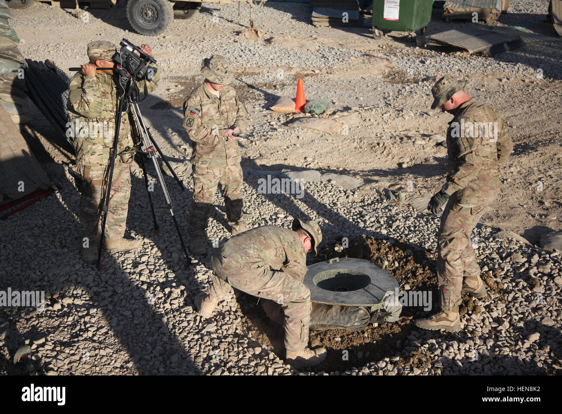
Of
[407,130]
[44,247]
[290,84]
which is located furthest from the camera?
[290,84]

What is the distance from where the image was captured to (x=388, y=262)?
5480 mm

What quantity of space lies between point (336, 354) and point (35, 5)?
17.4 meters

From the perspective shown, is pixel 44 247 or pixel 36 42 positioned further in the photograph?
pixel 36 42

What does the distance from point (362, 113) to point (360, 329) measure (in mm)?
6161

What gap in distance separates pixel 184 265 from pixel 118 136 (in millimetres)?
1624

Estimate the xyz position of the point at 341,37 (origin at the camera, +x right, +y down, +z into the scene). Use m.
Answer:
(1.95, -5.46, 14.80)

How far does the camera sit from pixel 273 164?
7992 millimetres

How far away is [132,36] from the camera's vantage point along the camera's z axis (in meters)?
14.2

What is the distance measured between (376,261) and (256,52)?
383 inches

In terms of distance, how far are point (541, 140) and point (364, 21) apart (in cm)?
944

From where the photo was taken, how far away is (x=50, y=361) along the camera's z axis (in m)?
3.98

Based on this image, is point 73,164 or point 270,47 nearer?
point 73,164

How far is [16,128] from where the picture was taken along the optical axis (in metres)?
6.55

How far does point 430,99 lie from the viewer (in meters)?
10.6

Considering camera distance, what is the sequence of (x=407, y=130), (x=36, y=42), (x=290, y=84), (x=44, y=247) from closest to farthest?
(x=44, y=247), (x=407, y=130), (x=290, y=84), (x=36, y=42)

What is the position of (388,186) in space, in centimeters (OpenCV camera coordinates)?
(163, -31, 693)

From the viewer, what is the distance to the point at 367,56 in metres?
13.2

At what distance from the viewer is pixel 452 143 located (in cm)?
425

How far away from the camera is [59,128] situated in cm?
721

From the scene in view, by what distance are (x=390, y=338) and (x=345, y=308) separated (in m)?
0.55

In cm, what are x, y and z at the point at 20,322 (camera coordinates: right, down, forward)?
(-247, 110, 435)

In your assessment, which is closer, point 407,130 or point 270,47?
point 407,130
